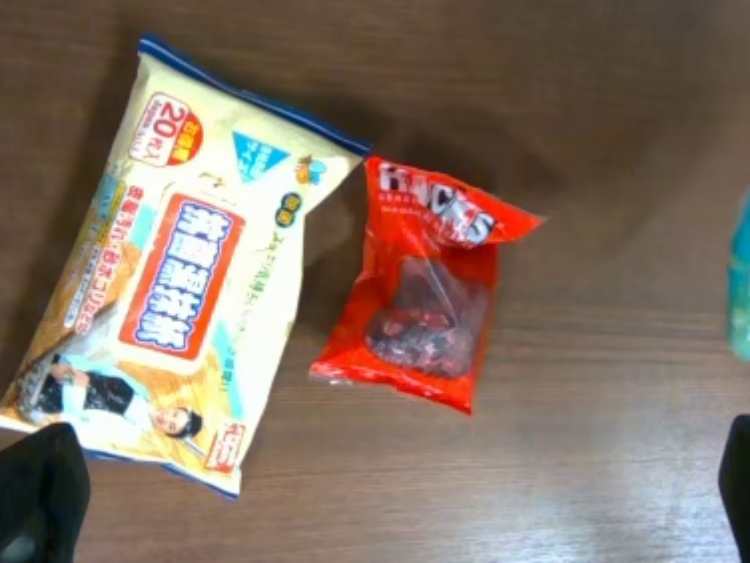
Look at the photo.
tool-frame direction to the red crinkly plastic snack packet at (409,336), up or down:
down
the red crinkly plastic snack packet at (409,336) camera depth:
0.361 meters
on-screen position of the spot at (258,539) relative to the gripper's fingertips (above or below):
below
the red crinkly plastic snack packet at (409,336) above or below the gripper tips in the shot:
above
